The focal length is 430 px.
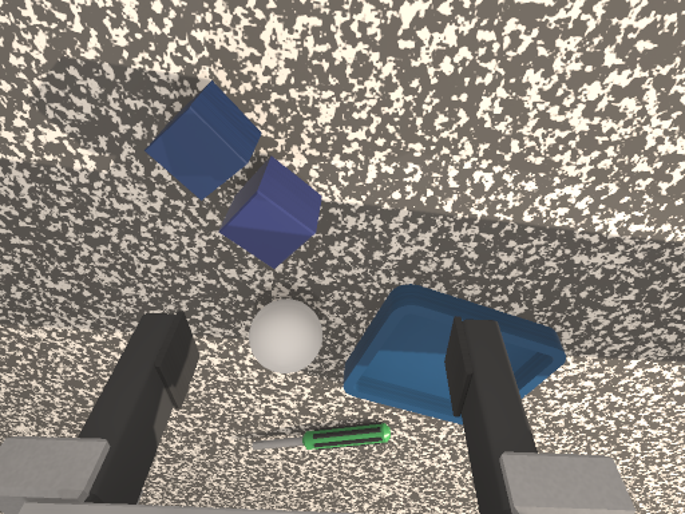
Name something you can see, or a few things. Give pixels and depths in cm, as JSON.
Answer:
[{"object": "block", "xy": [205, 142], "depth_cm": 15.7}, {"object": "ball", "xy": [285, 336], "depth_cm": 21.7}, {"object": "tray", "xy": [423, 351], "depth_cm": 26.5}, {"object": "screwdriver", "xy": [333, 438], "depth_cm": 32.6}]

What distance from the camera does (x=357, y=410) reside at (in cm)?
31.9

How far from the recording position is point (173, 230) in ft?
0.720

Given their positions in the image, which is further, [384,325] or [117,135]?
[384,325]

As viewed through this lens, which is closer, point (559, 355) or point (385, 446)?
point (559, 355)

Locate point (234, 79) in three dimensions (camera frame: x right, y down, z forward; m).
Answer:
(-0.042, -0.069, 0.169)

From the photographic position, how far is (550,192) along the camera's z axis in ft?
0.631

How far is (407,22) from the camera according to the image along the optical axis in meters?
0.152

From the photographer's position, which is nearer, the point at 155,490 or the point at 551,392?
the point at 551,392

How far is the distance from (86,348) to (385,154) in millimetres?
240

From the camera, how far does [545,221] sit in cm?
20.3

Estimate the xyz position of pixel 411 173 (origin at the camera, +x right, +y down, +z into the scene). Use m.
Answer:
(0.030, -0.037, 0.191)

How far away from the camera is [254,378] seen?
300mm

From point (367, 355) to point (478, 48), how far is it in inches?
6.53

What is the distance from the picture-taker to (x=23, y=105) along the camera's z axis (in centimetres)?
18.1

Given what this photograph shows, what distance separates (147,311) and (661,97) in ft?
0.896

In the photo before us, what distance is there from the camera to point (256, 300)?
249 millimetres

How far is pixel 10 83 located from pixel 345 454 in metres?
0.333
